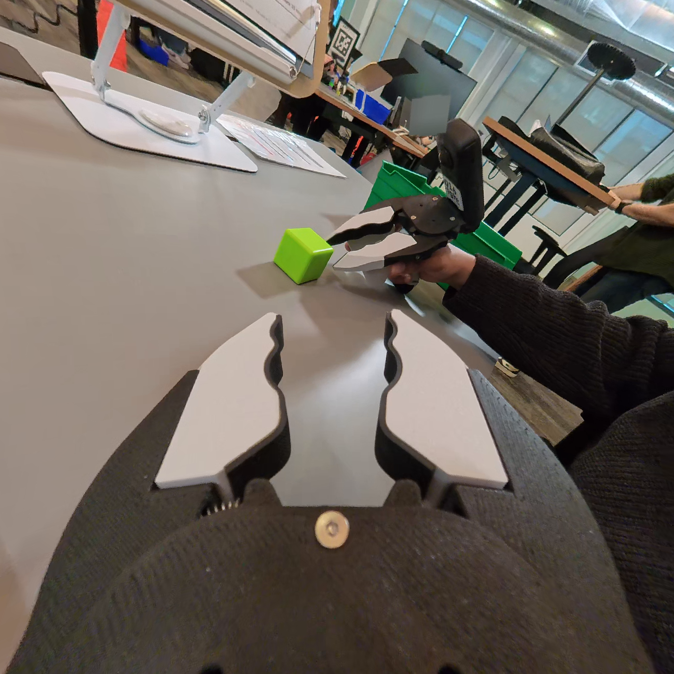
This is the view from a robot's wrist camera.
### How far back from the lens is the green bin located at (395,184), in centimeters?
Maybe 50.4 cm.

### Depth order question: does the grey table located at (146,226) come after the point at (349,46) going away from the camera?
no

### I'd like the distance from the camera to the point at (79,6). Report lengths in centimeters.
Roughly 125.6 cm from the viewpoint.

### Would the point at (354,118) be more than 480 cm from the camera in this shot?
no

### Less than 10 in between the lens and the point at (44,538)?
yes

